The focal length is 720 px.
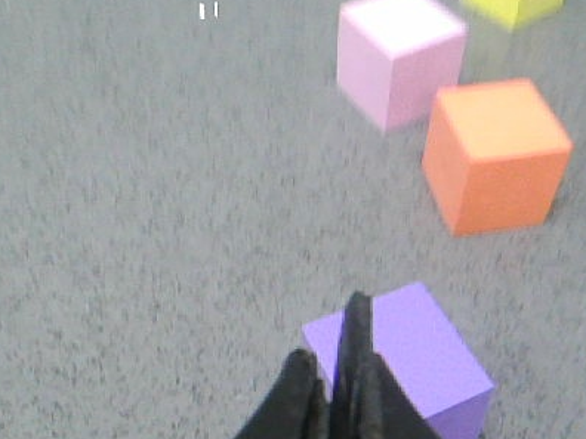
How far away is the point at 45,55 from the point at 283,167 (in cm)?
21.4

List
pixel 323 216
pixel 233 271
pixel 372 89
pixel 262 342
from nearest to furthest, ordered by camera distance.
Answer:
pixel 262 342
pixel 233 271
pixel 323 216
pixel 372 89

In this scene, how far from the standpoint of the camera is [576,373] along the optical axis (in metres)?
0.357

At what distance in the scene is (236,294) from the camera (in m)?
0.395

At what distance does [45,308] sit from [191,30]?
0.910ft

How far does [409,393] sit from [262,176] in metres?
0.214

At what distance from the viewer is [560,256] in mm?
413

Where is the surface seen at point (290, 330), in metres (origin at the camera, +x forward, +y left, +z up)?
(0.378, 0.001, -0.058)

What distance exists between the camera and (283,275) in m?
0.405

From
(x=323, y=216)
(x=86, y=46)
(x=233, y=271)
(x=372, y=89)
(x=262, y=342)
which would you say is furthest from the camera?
(x=86, y=46)

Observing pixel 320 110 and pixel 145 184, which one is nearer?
pixel 145 184

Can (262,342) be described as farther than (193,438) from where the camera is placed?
Yes

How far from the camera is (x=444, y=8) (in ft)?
1.994

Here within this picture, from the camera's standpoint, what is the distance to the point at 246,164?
18.53 inches

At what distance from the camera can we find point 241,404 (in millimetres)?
348

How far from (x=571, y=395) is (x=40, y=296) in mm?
278

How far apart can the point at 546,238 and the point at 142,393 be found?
0.245 metres

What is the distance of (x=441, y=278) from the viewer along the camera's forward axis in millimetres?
402

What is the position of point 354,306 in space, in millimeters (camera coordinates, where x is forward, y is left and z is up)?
(124, -11, -15)

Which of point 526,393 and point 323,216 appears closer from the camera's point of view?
point 526,393

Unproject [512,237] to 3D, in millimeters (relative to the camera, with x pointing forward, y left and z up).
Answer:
(423, -130, -10)

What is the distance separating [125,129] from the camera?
0.496 m
